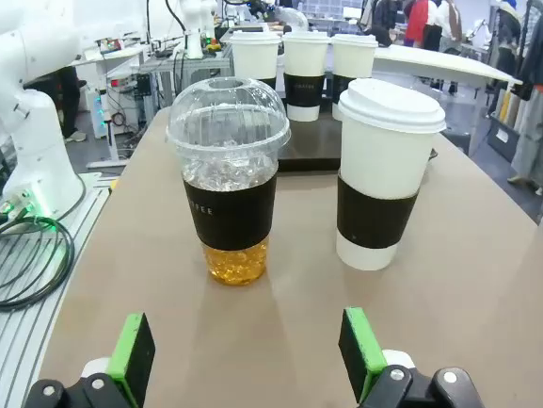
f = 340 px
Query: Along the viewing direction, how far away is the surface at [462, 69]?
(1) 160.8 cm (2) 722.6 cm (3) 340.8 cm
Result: (1)
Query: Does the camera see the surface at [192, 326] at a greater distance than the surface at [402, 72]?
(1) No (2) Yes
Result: (1)
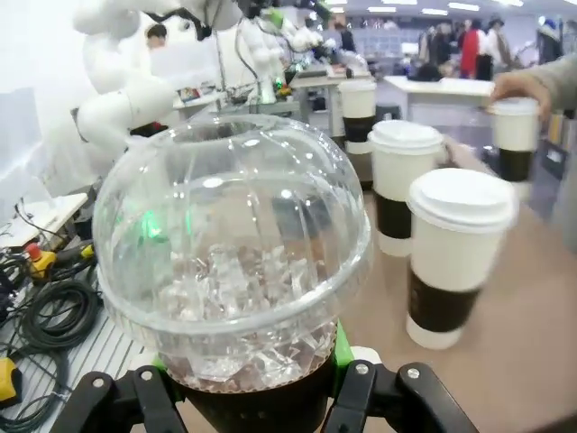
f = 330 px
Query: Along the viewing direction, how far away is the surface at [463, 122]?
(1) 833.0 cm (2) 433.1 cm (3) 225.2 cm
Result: (2)
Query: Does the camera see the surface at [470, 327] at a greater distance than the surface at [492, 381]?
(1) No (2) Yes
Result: (2)
